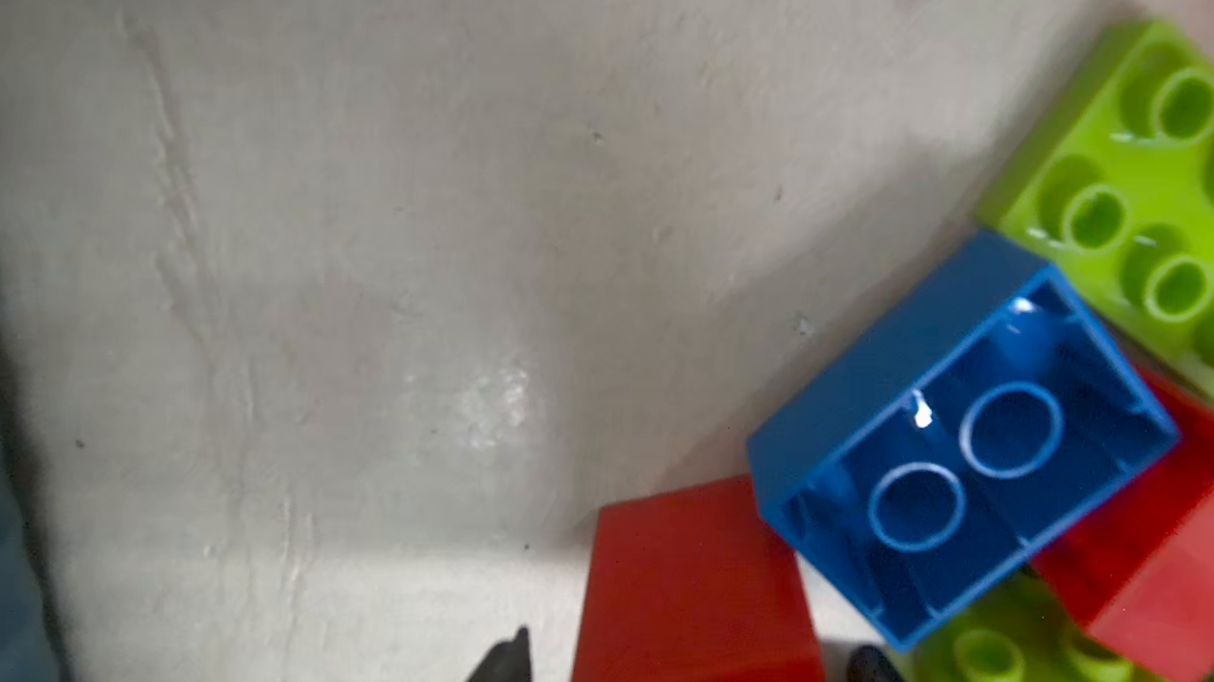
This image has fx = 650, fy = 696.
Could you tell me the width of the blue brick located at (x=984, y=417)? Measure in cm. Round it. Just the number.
5
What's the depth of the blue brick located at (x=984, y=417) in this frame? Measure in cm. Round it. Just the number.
9
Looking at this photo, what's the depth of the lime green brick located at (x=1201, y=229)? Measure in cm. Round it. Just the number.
9
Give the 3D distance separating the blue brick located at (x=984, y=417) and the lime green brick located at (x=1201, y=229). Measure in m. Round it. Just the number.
0.04
